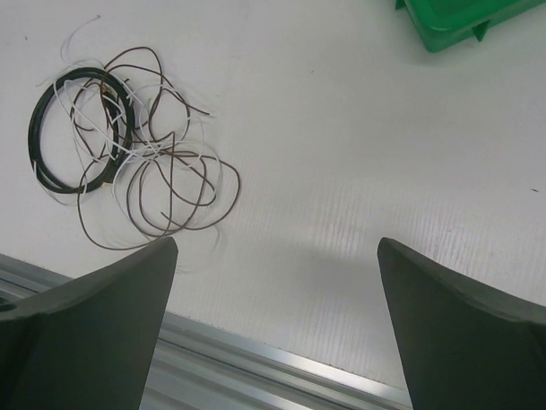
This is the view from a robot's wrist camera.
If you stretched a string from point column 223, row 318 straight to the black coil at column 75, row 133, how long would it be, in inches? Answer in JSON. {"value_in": 10.9}
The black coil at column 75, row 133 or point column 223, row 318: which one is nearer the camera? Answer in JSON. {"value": "point column 223, row 318"}
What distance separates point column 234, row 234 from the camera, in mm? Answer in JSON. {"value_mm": 340}
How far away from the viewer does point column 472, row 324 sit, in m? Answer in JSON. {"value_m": 0.077}
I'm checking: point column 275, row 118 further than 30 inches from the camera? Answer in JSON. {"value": false}
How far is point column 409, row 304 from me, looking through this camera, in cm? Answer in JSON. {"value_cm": 11.4}
